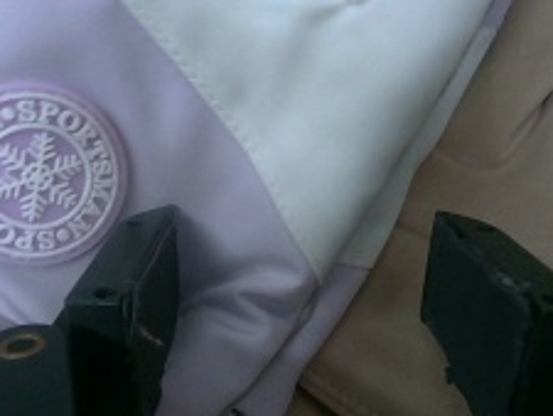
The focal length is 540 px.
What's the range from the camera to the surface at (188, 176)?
3.8 inches

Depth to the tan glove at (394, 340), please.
4.1 inches

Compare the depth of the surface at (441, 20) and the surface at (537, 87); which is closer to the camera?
the surface at (441, 20)

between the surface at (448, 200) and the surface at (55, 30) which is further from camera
the surface at (448, 200)

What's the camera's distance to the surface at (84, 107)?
3.6 inches

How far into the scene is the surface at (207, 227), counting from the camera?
3.8 inches

